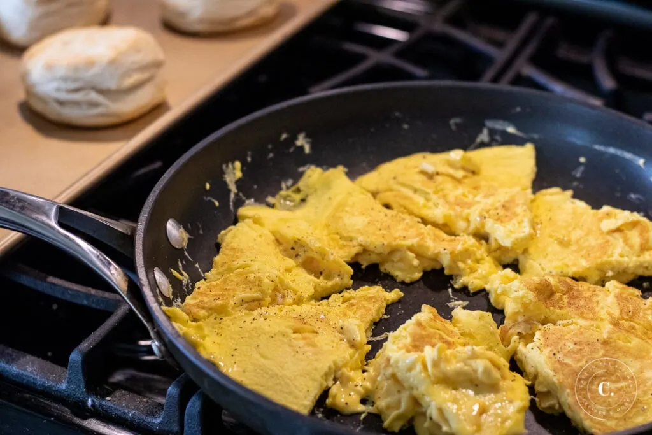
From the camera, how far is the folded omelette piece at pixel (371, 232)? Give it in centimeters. approx. 43.9 cm
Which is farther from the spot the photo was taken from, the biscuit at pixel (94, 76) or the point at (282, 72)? the point at (282, 72)
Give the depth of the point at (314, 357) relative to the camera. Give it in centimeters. approx. 37.7 cm
